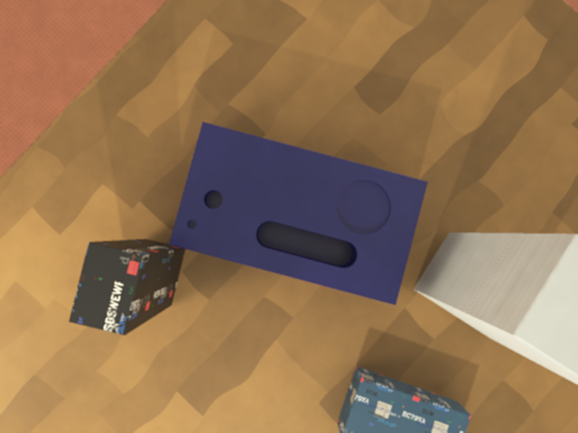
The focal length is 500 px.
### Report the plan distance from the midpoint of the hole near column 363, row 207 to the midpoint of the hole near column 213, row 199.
124 mm

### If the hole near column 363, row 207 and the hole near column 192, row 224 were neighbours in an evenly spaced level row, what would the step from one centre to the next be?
142 mm

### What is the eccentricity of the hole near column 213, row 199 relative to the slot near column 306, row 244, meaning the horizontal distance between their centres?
86 mm

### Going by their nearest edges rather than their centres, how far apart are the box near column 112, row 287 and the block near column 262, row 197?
5 mm

